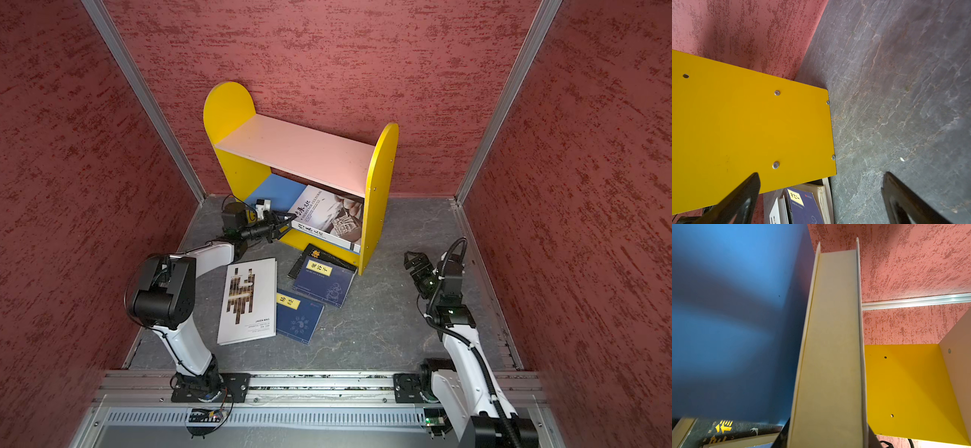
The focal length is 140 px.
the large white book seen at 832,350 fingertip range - 1.9 inches
